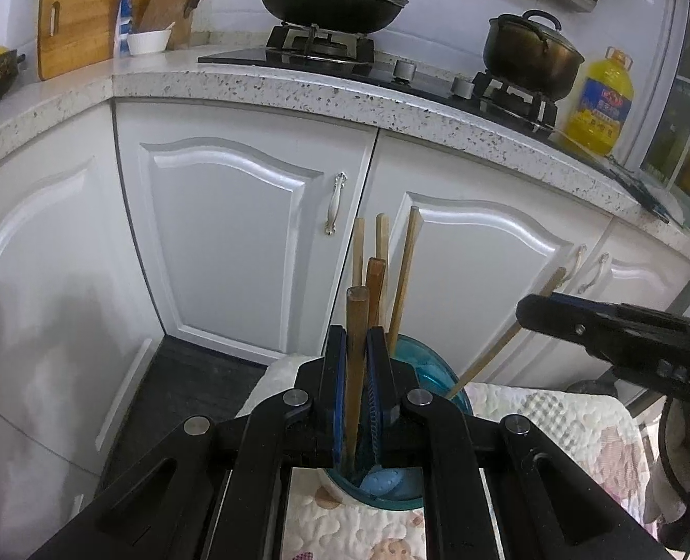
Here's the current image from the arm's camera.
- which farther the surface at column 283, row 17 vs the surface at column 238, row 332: surface at column 238, row 332
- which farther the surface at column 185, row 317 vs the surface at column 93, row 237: surface at column 185, row 317
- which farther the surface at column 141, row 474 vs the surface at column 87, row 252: surface at column 87, row 252
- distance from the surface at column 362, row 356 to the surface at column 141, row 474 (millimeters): 87
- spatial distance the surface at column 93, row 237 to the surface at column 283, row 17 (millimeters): 563
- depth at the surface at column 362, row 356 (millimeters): 118
